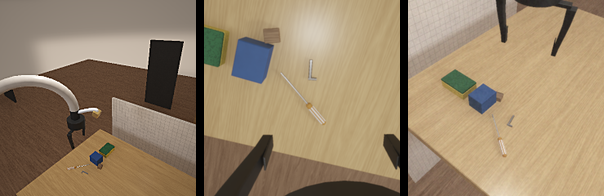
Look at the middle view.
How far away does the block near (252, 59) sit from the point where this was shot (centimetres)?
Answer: 36.6 cm
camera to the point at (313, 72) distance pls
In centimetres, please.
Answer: 41.6 cm
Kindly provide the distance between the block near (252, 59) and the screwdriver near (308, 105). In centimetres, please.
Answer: 13.1 cm
